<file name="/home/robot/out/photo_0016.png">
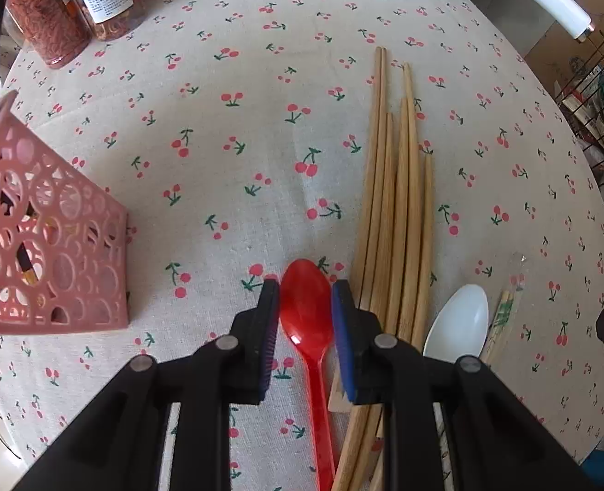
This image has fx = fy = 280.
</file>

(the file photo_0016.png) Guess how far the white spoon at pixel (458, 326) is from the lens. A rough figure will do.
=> 0.12 m
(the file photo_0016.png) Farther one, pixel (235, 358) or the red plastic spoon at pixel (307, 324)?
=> the red plastic spoon at pixel (307, 324)
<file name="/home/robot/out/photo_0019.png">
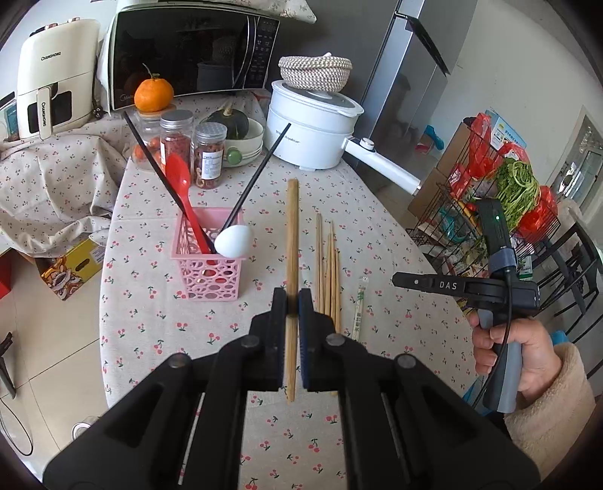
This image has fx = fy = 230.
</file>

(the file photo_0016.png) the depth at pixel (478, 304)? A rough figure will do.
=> 0.12 m
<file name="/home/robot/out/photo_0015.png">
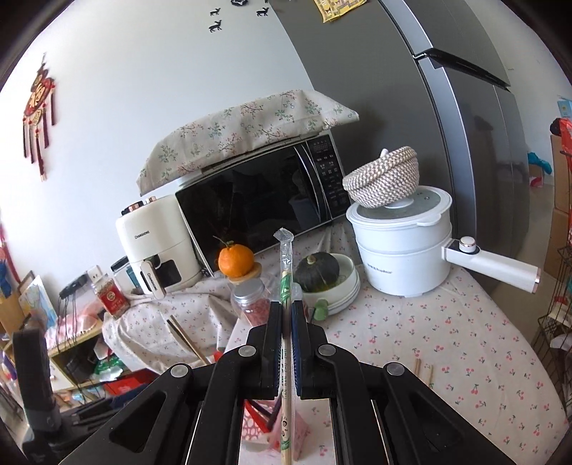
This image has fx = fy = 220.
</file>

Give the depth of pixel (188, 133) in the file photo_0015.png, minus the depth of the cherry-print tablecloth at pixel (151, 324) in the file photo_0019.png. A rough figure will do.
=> 0.20 m
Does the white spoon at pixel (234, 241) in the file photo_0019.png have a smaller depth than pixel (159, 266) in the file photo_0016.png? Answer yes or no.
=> no
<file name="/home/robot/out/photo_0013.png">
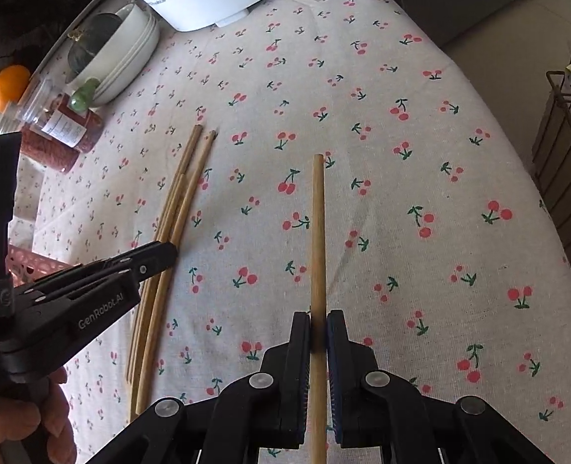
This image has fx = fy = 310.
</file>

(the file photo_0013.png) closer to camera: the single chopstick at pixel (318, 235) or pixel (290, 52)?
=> the single chopstick at pixel (318, 235)
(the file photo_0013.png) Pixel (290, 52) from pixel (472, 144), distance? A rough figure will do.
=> 0.17 m
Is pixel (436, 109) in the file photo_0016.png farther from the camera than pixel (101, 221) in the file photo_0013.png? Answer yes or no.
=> no
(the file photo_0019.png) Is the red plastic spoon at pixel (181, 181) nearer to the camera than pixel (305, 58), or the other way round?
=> the red plastic spoon at pixel (181, 181)
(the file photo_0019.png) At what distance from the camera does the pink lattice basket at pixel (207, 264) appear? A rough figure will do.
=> 0.22 m
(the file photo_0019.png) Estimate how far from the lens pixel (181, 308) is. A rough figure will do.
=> 0.26 m
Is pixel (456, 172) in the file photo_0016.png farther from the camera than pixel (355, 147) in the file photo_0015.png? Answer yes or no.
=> no
